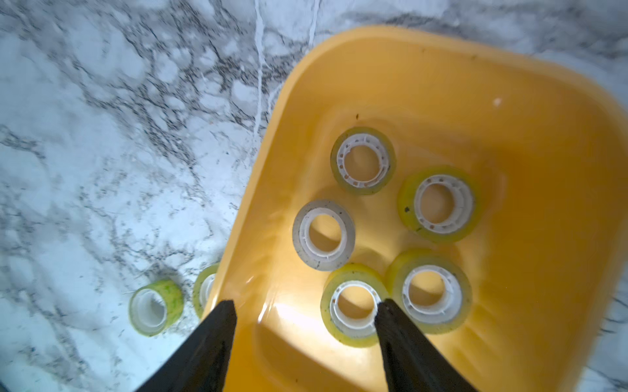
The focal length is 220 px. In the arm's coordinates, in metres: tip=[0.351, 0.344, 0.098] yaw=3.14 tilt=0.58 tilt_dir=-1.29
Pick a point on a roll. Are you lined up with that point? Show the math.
Roll: at (166, 298)
Going straight down, the gripper lands at: (325, 273)
Offset right in the picture ≈ -0.134 m
Offset up in the picture ≈ -0.026 m
Picture right, in the arm's axes = (cos(yaw), sin(yaw)) = (cos(3.14), sin(3.14)) = (-1.000, 0.002)
Picture up, in the arm's axes = (-sin(yaw), cos(yaw)) = (-0.002, -1.000)
Move = offset right * picture right + offset up * picture up = -0.134 * (-1.000, 0.002) + (-0.026) * (-0.002, -1.000) = (0.134, 0.026) m
Goal = tip + move = (0.351, 0.344) + (0.134, 0.026) = (0.485, 0.370) m
Length of the move = sqrt(0.134^2 + 0.026^2) = 0.136 m
Lined up (within 0.02 m)? 0.136 >= 0.02, so no
